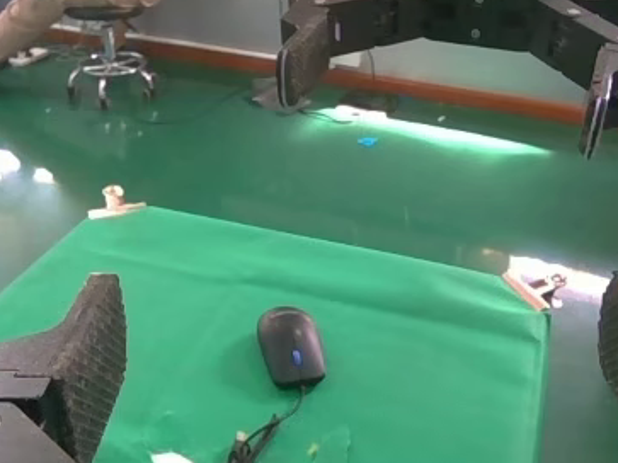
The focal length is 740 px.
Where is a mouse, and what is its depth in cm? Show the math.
Position in the image: (291, 346)
Edges: (263, 354), (321, 340)
Span in the image = √((321 - 263)² + (354 - 340)²) = 60 px
True span ≈ 5.7 cm
Distance = focal length · true span / span in the image = 740 · 5.7 / 60 = 70.3 cm
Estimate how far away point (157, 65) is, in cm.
350.1
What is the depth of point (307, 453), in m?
0.64
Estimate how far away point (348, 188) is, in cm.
259.0
